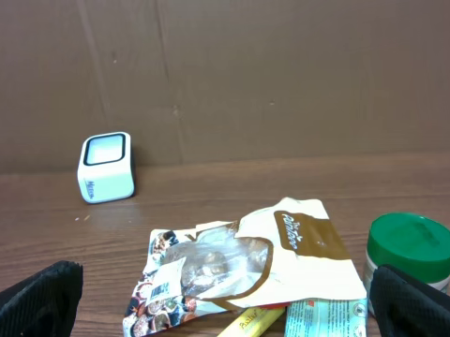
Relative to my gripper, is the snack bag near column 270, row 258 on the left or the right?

right

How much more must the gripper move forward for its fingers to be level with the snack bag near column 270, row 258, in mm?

143 mm

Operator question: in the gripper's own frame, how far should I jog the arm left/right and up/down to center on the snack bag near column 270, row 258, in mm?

right: 38 mm; down: 117 mm

